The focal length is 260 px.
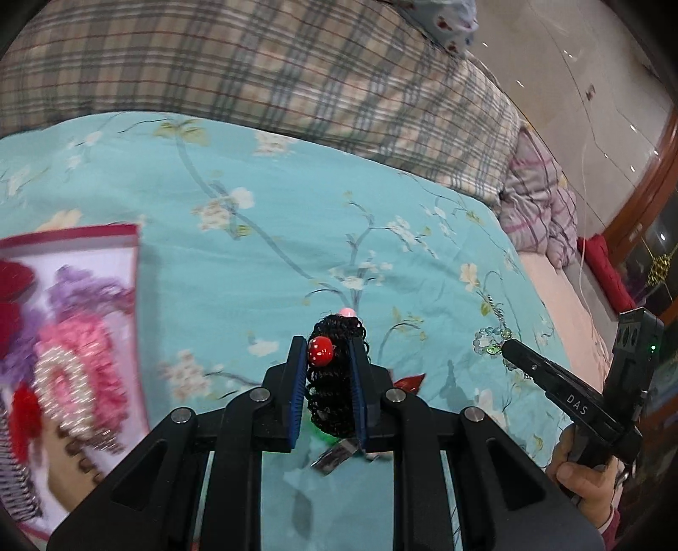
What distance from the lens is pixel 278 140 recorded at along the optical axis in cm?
35.0

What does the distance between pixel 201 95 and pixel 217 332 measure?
32.0 cm

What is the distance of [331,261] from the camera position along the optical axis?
0.301 m

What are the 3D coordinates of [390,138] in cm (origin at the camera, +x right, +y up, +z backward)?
(12.4, 26.8, -44.4)

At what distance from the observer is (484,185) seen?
22.66 inches

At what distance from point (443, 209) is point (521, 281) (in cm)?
25.0

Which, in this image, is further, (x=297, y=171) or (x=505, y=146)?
(x=505, y=146)

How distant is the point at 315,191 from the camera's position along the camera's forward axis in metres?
0.340

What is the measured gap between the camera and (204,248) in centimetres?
25.1

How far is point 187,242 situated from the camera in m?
0.244

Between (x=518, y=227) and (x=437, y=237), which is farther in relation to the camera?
(x=518, y=227)

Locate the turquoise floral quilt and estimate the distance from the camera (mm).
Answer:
[275, 237], 291 mm

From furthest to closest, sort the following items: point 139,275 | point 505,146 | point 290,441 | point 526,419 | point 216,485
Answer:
point 505,146 > point 526,419 > point 139,275 > point 290,441 > point 216,485

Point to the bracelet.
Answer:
(491, 341)

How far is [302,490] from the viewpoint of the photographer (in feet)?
0.529

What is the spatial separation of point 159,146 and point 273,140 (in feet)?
0.548

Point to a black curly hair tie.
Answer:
(334, 373)

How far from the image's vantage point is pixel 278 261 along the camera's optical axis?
0.920 ft

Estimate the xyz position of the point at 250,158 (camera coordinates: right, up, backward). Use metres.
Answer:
(-0.101, 0.159, -0.314)

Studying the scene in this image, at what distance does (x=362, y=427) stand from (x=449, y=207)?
0.505 m
